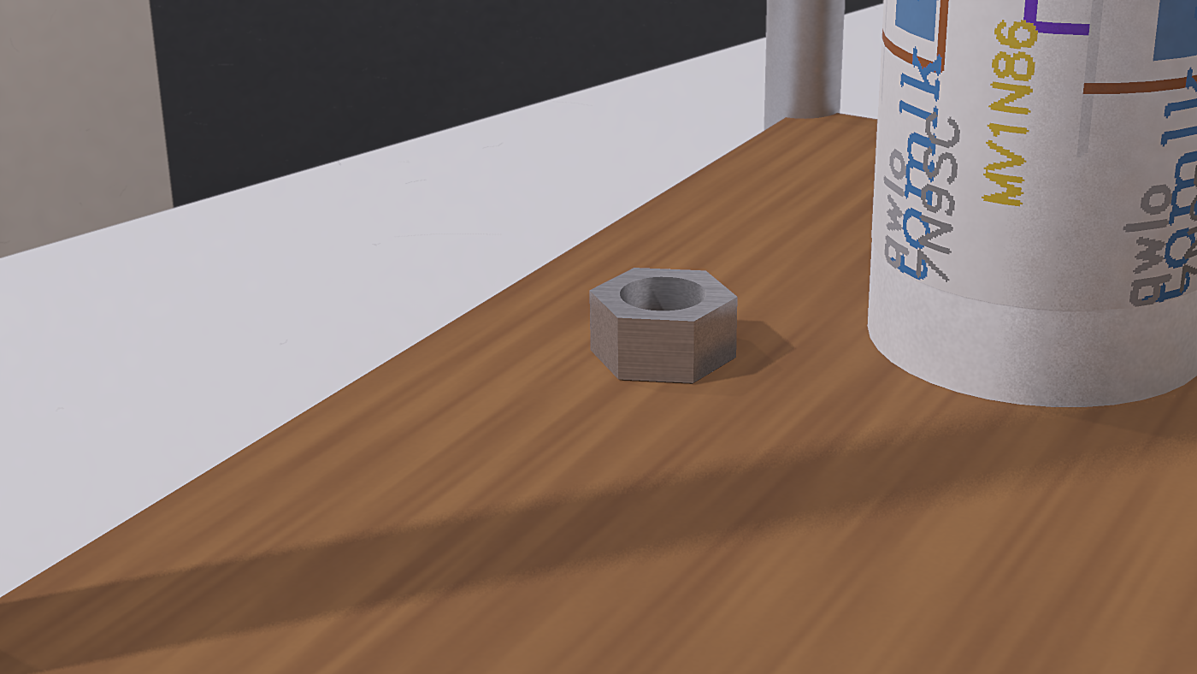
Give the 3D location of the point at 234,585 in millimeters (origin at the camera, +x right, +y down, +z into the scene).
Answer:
(-44, 30, 219)

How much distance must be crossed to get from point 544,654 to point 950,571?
0.051 meters

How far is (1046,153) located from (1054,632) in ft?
0.227

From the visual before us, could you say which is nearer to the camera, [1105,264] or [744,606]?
[744,606]

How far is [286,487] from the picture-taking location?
240 millimetres

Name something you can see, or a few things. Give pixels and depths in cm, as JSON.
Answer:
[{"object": "nut", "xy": [661, 334], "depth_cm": 26.4}]

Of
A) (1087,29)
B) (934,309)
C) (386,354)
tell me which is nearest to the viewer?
(1087,29)

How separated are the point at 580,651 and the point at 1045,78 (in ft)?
0.324

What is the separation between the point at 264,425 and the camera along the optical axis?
291 mm

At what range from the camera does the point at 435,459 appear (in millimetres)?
247

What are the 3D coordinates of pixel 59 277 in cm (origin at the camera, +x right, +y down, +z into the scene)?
(-10.3, -1.1, 34.9)

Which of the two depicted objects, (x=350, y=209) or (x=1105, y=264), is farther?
(x=350, y=209)

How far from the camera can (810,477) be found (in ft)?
0.791

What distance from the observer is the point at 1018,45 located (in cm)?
24.0

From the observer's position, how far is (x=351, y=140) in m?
3.136

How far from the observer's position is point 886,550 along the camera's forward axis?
0.224 m

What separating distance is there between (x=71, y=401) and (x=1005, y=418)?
0.151m

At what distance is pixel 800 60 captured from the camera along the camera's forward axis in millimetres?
377
